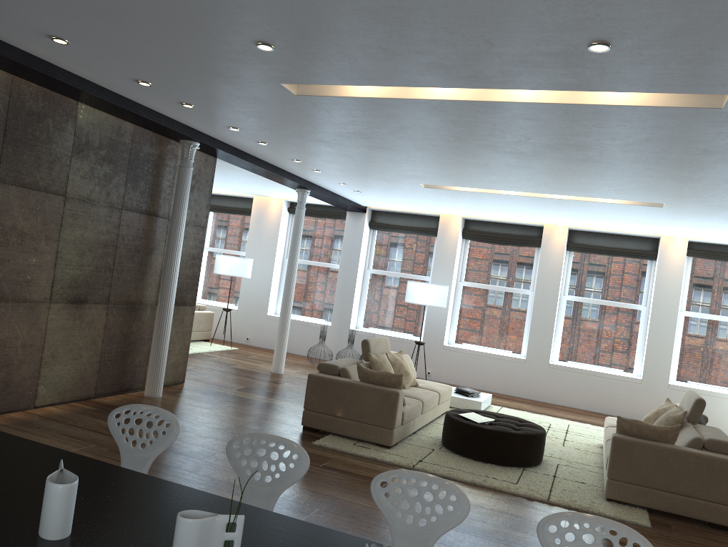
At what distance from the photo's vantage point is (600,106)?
4.26 meters

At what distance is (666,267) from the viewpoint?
10182mm

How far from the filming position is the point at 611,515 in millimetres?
5119

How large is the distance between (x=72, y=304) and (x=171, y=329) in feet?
5.33

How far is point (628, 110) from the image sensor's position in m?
4.26

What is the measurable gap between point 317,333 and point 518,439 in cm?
655

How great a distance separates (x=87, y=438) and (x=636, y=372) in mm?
8644

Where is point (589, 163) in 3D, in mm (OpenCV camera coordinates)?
(2109, -1028, 5919)

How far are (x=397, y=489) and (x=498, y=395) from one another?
6067mm

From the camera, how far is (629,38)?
3.16 metres

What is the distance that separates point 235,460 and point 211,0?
2.40 meters

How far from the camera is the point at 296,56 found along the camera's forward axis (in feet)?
13.5

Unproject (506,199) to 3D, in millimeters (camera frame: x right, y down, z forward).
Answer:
(1949, -1018, 8687)

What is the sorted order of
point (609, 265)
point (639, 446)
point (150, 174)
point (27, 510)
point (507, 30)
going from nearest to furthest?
point (27, 510) < point (507, 30) < point (639, 446) < point (150, 174) < point (609, 265)

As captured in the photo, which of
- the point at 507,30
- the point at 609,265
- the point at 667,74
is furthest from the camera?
the point at 609,265

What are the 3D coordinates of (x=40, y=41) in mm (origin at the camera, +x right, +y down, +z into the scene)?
(-2338, -1672, 4574)

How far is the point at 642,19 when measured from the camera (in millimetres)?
2941

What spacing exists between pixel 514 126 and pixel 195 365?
6416 mm

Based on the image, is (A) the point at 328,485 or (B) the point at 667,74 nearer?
(B) the point at 667,74

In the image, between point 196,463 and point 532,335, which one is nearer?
point 196,463

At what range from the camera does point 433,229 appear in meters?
11.8

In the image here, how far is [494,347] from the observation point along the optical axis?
11.4 metres

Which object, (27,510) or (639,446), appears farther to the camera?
(639,446)
